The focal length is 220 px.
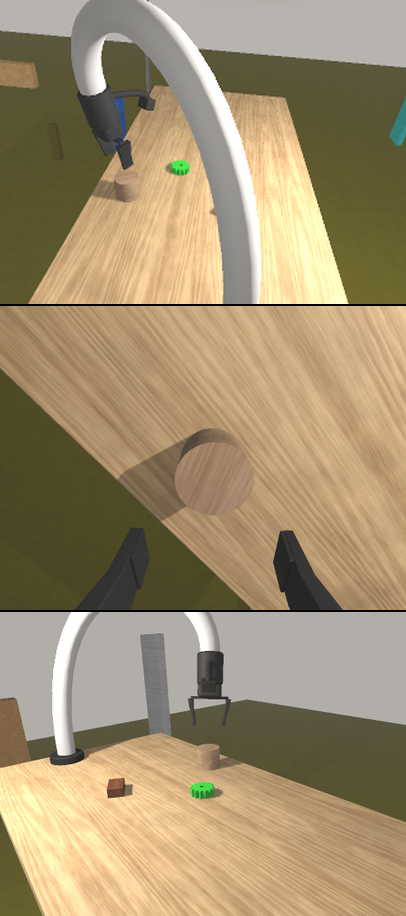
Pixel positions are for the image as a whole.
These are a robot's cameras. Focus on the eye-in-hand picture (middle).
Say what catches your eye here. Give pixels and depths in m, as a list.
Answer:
- cylinder (213, 473): 0.156 m

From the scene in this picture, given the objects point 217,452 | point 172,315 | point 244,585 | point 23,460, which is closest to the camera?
point 217,452

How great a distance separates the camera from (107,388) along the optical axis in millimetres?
188

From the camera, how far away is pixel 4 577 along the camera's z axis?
1417 mm

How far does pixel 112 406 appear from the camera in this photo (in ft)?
0.632

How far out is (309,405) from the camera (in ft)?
0.629

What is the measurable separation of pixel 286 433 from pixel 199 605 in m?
1.650

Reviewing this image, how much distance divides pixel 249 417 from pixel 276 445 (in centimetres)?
3.7

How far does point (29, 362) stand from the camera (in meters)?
0.182

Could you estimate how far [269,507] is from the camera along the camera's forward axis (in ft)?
0.730

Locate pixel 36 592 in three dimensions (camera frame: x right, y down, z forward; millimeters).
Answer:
(-1042, 845, 1454)

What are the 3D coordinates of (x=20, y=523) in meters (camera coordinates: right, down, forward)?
(-1.019, 0.368, 1.299)

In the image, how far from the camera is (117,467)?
0.687ft

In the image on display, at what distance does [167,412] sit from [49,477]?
4.218ft

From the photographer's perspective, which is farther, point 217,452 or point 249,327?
point 249,327

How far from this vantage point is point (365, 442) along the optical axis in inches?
7.94

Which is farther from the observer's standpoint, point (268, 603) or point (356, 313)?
point (268, 603)

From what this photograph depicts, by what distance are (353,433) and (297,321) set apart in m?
0.109
